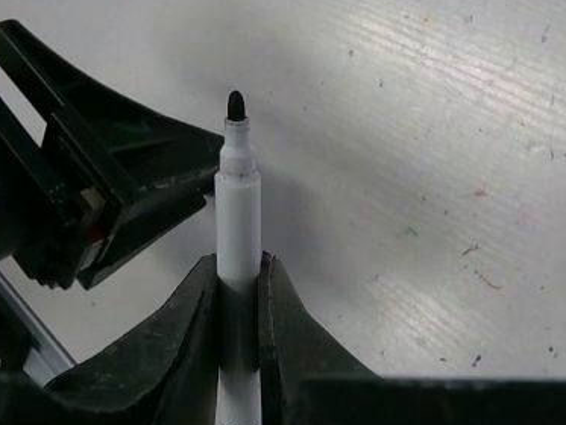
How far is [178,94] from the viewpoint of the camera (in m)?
0.392

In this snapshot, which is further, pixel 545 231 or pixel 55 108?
pixel 545 231

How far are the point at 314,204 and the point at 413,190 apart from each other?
5.7 cm

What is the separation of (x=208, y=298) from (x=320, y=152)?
226 mm

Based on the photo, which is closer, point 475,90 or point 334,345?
point 334,345

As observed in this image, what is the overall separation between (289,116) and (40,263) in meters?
0.159

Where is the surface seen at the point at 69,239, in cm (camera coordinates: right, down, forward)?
(-9.1, 1.1, 24.9)

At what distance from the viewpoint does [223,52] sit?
0.374 meters

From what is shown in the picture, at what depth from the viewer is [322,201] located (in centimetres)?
33.3

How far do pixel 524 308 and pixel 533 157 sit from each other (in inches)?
2.74

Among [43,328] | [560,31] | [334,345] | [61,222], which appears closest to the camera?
[334,345]

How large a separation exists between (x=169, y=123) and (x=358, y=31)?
0.119 meters

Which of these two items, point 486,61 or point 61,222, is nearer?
point 61,222

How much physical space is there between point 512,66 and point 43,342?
0.378m

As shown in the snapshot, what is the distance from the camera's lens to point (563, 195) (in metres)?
0.269

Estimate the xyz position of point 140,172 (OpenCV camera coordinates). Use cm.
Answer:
(-6.2, -1.8, 25.8)

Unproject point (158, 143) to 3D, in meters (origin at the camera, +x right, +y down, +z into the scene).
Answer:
(-0.057, -0.032, 0.270)

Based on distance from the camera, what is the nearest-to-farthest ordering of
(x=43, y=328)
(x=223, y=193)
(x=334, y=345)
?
(x=334, y=345), (x=223, y=193), (x=43, y=328)

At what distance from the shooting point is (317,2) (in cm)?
33.9

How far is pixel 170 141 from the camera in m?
0.277

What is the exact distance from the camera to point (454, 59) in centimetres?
29.7

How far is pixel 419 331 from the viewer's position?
0.301 m

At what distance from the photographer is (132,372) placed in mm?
80
